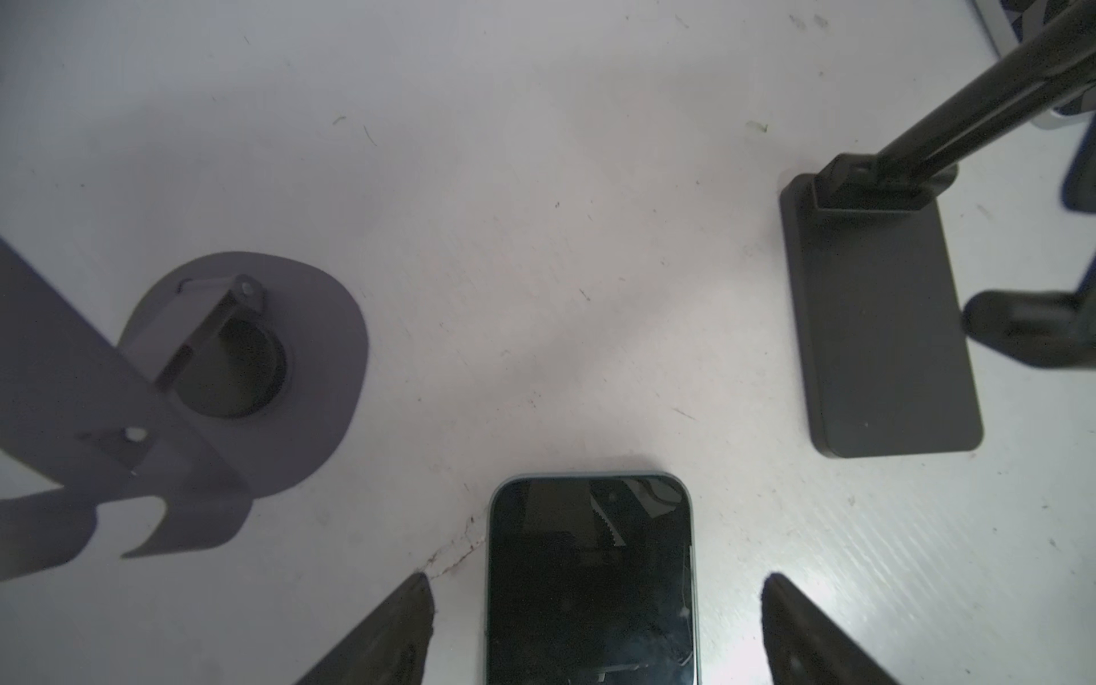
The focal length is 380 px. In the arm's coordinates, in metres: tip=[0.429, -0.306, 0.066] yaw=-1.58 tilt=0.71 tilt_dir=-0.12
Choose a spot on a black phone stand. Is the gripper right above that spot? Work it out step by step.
Black phone stand: at (877, 320)
Going straight down, the gripper lands at: (568, 546)
Offset right in the picture ~ 0.131 m
Offset up in the picture ~ 0.082 m
Picture right, in the arm's axes = (cos(yaw), sin(yaw)) = (cos(-1.58), sin(-1.58)) = (-0.009, -1.000)
Picture up, in the arm's axes = (-sin(yaw), cos(yaw)) = (1.000, -0.009)
Move = offset right * picture right + offset up * picture up = 0.131 * (-0.009, -1.000) + 0.082 * (1.000, -0.009) = (0.081, -0.132) m
Target = tip + move = (0.429, -0.306) + (0.081, -0.132) = (0.510, -0.438) m
Length of the move = sqrt(0.081**2 + (-0.132)**2) = 0.155 m
Lined up (within 0.02 m)? 0.155 >= 0.02, so no
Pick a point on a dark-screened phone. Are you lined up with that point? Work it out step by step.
Dark-screened phone: at (590, 580)
Going straight down, the gripper lands at: (568, 546)
Offset right in the picture ~ 0.008 m
Offset up in the picture ~ -0.011 m
Picture right, in the arm's axes = (cos(yaw), sin(yaw)) = (cos(-1.58), sin(-1.58)) = (-0.009, -1.000)
Picture up, in the arm's axes = (-sin(yaw), cos(yaw)) = (1.000, -0.009)
Move = offset right * picture right + offset up * picture up = 0.008 * (-0.009, -1.000) + (-0.011) * (1.000, -0.009) = (-0.011, -0.008) m
Target = tip + move = (0.429, -0.306) + (-0.011, -0.008) = (0.418, -0.314) m
Length of the move = sqrt((-0.011)**2 + (-0.008)**2) = 0.014 m
Lined up (within 0.02 m)? 0.014 < 0.02, so yes
